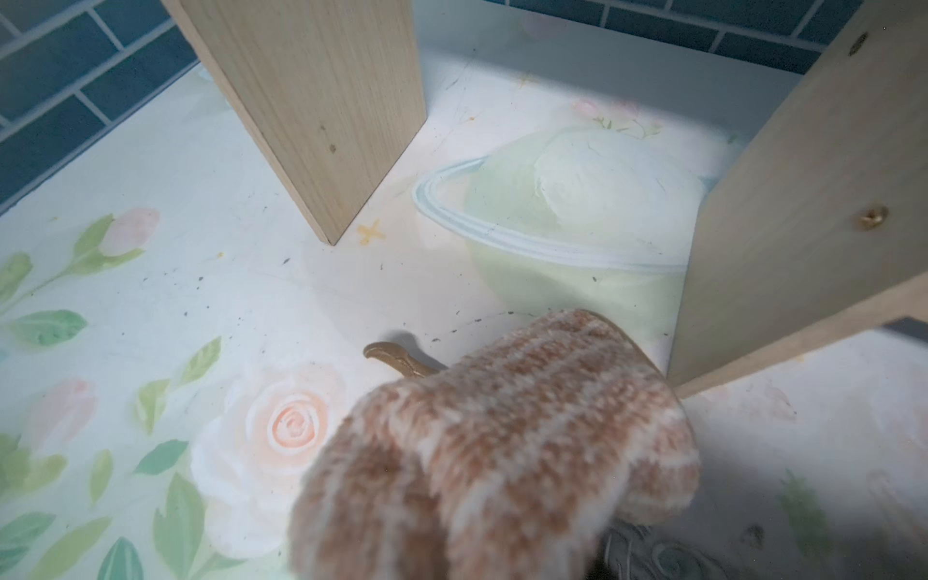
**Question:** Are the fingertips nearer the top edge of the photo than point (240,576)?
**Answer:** Yes.

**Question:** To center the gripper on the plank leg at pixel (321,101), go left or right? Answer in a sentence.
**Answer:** The lateral correction needed for the plank leg at pixel (321,101) is to the left.

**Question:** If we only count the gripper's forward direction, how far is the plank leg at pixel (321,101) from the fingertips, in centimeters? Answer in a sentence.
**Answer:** Along where the gripper points, the separation between its tips and the plank leg at pixel (321,101) is 15.8 cm.

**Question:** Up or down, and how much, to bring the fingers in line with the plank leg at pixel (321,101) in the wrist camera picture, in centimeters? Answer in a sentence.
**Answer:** From the hand camera's perspective, the plank leg at pixel (321,101) is offset from the gripper centerline by 9.8 cm up.

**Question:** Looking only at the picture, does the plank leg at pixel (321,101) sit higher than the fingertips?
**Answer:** Yes.

